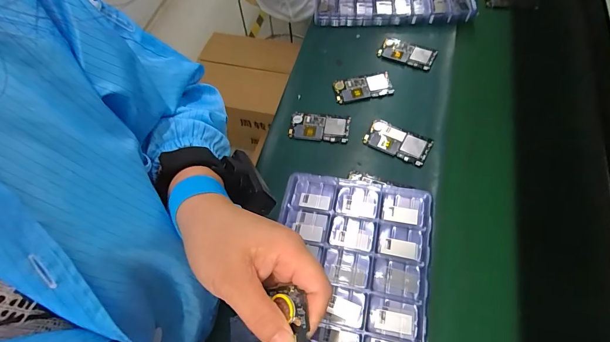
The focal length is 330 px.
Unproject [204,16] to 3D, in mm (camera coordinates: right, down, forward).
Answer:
(-370, -571, 1214)

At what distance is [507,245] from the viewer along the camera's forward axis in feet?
1.91

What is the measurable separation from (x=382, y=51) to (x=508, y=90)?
262mm

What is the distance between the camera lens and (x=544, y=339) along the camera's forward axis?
0.53 m

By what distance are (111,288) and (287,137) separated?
0.50 metres

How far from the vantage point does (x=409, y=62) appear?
701 millimetres

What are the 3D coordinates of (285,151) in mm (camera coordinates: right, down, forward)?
(-40, -40, 667)

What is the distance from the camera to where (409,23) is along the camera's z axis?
0.73m

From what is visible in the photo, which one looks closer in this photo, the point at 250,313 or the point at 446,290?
the point at 250,313

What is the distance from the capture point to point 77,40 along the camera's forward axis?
7.41 inches

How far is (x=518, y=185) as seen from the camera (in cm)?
57.5

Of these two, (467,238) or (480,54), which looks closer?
(467,238)

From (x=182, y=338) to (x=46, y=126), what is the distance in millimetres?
232

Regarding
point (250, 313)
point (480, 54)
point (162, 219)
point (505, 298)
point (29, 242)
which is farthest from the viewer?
point (480, 54)

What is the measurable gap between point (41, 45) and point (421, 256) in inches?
16.33

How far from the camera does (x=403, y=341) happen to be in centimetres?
38.0

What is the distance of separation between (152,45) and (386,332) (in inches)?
15.34

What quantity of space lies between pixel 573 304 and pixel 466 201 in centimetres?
21.8

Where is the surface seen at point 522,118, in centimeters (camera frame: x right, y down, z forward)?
(39.8, -9.7, 60.5)

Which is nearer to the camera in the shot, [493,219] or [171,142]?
[171,142]

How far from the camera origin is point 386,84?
2.251 ft

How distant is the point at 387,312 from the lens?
0.40 metres

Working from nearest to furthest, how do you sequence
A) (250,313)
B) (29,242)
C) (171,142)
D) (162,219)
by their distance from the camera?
(29,242), (250,313), (162,219), (171,142)
